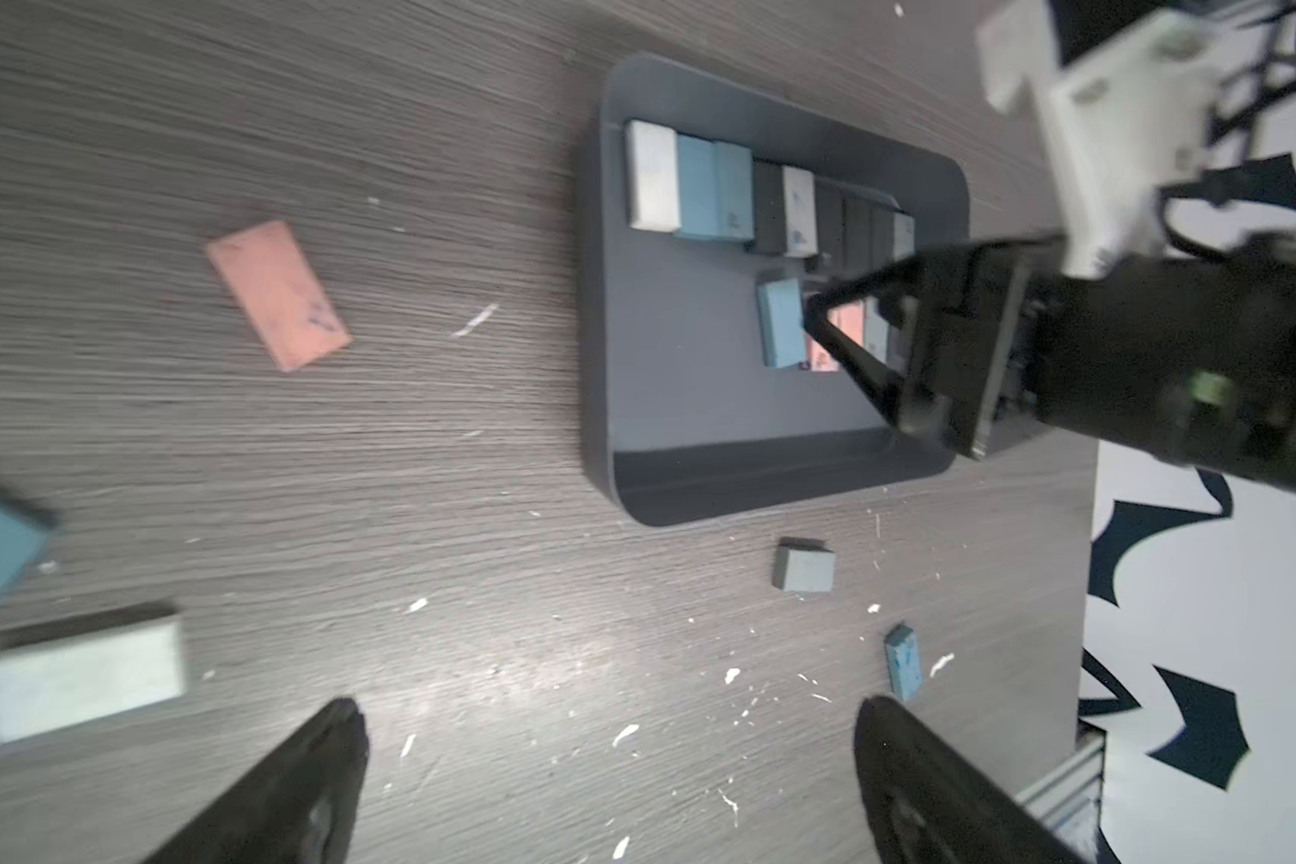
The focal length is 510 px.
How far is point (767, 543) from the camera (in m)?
0.318
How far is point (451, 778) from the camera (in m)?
0.230
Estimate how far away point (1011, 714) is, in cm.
49.1
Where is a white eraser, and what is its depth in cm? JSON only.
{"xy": [651, 138], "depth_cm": 24.4}
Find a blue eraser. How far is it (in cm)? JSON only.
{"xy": [901, 644], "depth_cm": 37.8}
